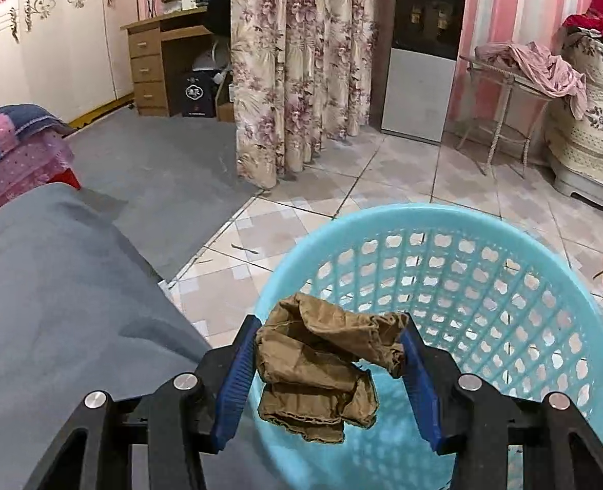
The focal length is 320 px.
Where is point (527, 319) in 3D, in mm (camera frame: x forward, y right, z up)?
(222, 197, -67)

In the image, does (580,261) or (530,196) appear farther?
(530,196)

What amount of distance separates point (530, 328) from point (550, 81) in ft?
4.214

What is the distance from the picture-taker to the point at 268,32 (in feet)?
2.505

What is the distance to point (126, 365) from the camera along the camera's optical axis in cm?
15.1

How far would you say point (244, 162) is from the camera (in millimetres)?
1056

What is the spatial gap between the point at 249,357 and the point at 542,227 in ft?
4.499

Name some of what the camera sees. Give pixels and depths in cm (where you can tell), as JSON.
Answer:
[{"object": "crumpled brown paper", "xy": [316, 369], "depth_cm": 10.1}, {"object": "light blue basket", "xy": [481, 226], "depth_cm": 23.8}, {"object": "grey-covered table", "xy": [44, 302]}]

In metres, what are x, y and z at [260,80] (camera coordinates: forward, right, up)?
(0.849, -0.127, 0.485)

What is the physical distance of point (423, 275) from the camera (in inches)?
11.12

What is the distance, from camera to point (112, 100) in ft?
7.289

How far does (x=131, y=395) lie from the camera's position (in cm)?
13.8

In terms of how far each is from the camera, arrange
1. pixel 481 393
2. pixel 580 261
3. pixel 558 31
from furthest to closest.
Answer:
1. pixel 558 31
2. pixel 580 261
3. pixel 481 393

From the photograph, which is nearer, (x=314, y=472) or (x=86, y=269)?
(x=314, y=472)

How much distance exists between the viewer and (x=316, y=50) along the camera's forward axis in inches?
38.75

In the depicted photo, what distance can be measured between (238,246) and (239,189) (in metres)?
0.326

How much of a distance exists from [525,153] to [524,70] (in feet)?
1.680

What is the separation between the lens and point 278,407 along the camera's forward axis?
3.85 inches
